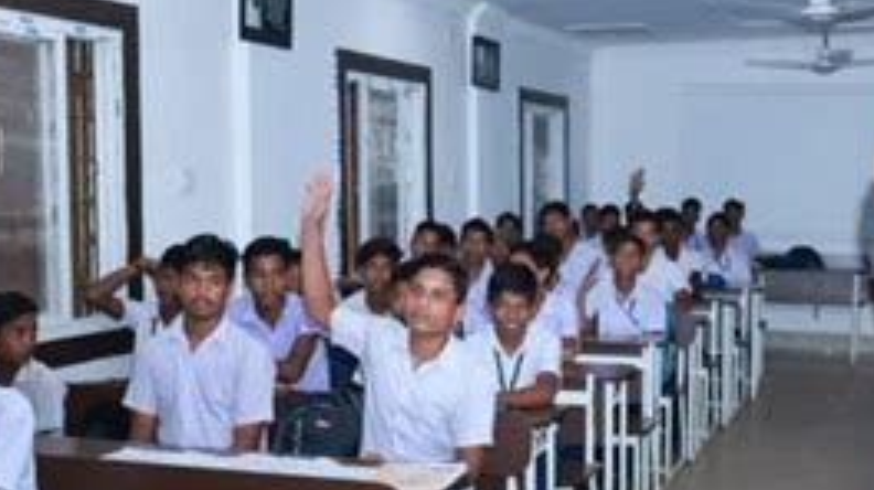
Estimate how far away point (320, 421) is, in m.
4.141
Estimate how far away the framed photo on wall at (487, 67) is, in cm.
924.2
